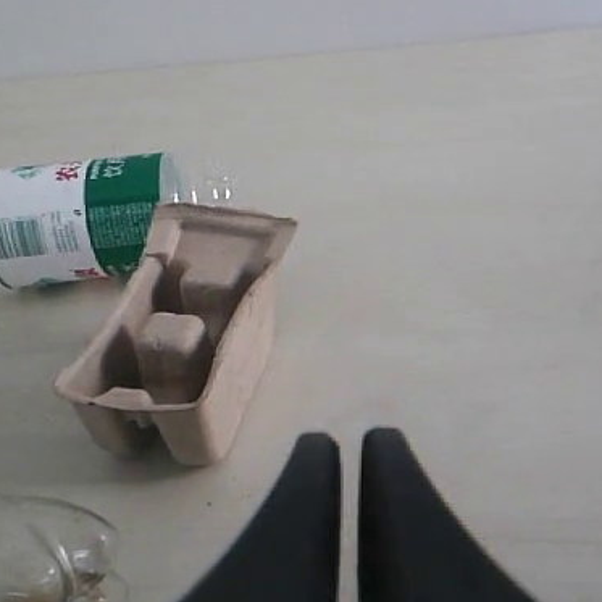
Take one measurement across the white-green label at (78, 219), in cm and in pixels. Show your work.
True span ≈ 6.0 cm
Edge pixels: (73, 162), (85, 278)
Apparent span = sqrt((85 - 73)^2 + (278 - 162)^2) = 117 px
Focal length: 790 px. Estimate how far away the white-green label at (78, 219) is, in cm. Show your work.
Depth = focal length * true span / apparent span = 790 * 6.0 / 117 = 40.5 cm
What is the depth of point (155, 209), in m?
0.38
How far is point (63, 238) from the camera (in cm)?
40.3
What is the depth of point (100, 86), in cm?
64.3
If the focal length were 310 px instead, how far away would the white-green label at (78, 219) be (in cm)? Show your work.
Depth = focal length * true span / apparent span = 310 * 6.0 / 117 = 15.9 cm
